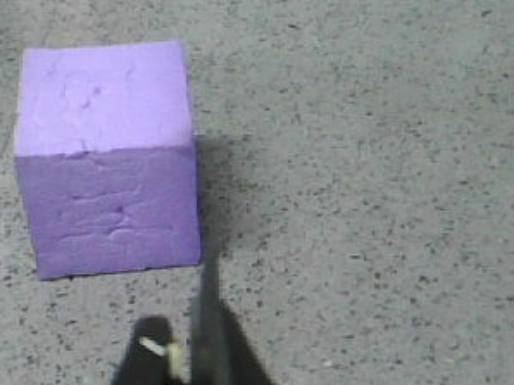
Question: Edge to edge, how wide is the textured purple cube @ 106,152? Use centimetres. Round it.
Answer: 6

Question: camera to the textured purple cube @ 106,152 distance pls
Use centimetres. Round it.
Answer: 27

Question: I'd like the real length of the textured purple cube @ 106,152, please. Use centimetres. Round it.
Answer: 8

